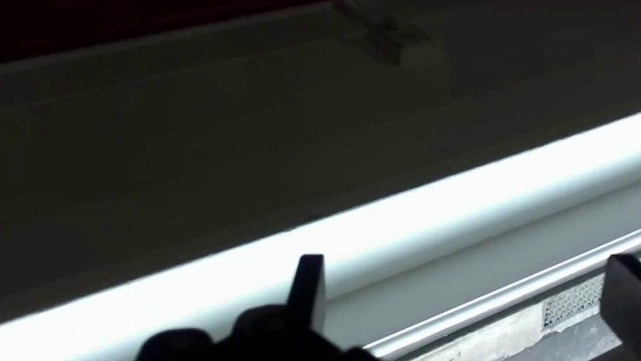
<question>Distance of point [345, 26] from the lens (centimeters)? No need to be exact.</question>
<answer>99</answer>
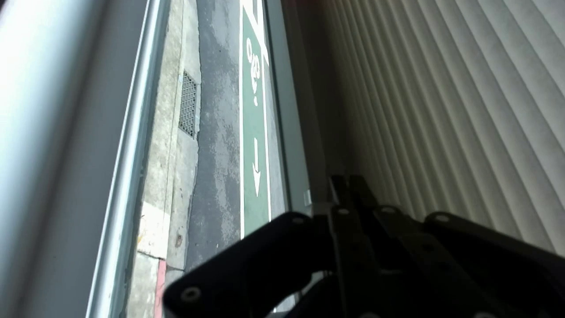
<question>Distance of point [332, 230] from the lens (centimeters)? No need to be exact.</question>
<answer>11</answer>
